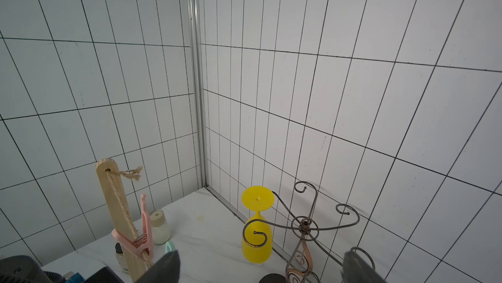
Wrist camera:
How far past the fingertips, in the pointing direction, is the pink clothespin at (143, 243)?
82 mm.
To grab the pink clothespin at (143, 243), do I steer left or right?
Left.
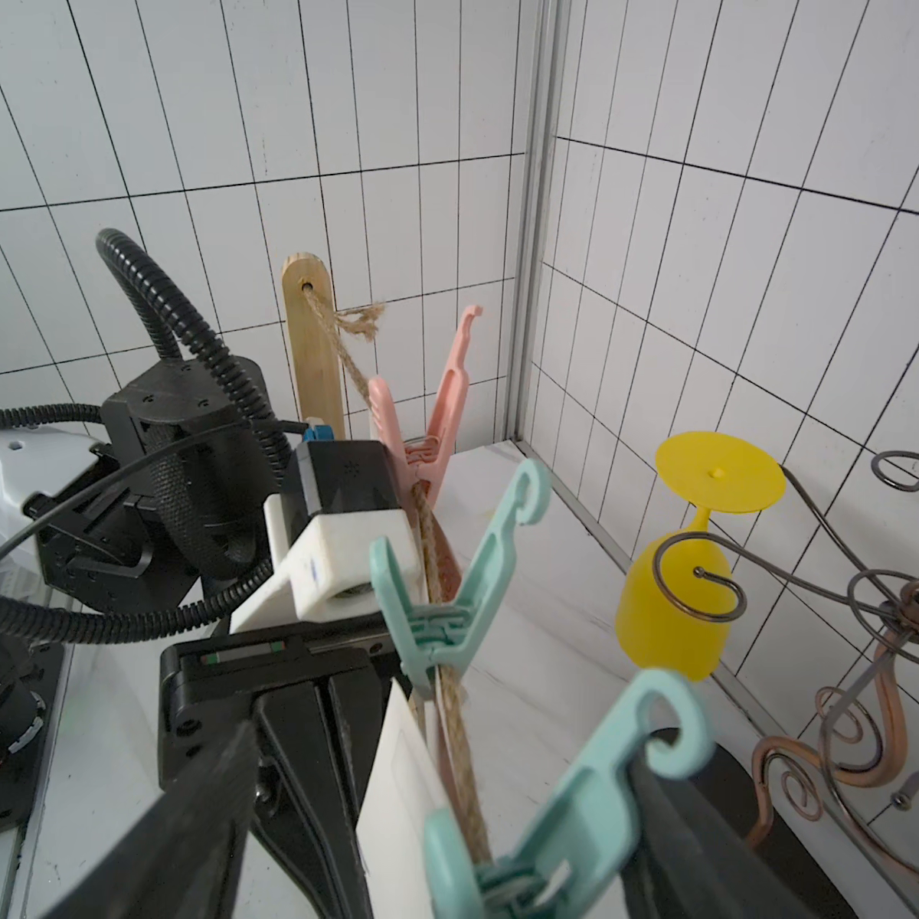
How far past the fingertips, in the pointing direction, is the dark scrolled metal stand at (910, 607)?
144 mm.
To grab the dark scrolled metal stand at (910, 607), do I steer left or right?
Right.
